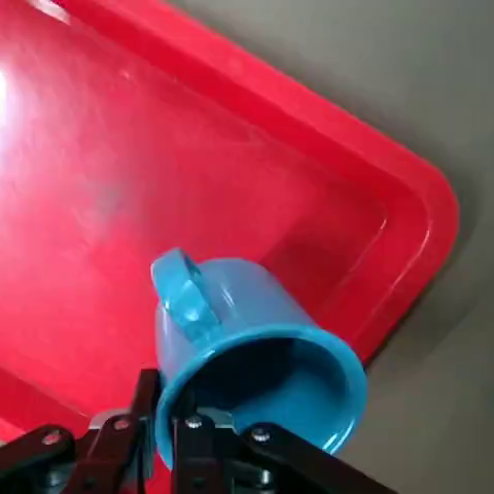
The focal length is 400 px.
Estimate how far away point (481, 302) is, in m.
0.23
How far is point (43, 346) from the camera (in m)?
0.26
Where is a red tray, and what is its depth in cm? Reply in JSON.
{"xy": [61, 146], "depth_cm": 23.0}
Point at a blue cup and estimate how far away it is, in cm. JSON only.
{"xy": [237, 342], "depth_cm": 12.5}
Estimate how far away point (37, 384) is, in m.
0.27
